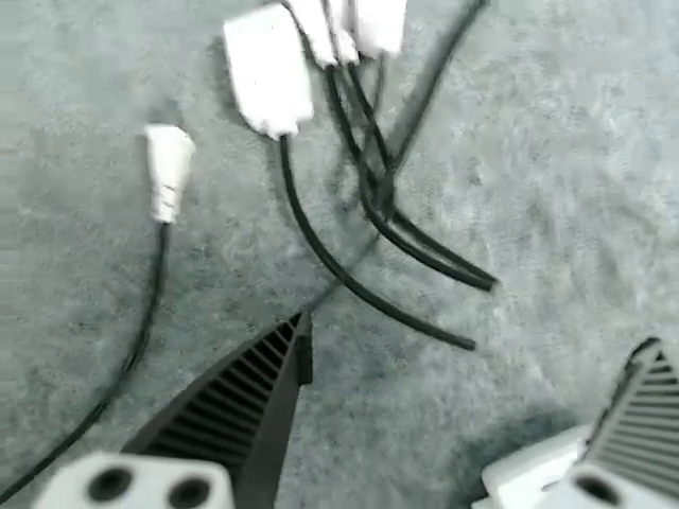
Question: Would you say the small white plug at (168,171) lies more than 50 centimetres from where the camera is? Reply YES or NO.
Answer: NO

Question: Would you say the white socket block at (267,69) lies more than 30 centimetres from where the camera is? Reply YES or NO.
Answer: NO

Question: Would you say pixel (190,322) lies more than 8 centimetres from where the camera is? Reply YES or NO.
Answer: YES

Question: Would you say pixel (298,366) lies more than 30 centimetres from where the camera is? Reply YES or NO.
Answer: NO

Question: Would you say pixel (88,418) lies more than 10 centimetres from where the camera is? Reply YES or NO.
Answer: YES

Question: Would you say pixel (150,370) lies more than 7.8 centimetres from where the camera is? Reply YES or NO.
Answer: YES

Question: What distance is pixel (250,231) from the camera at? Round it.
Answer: around 20 centimetres

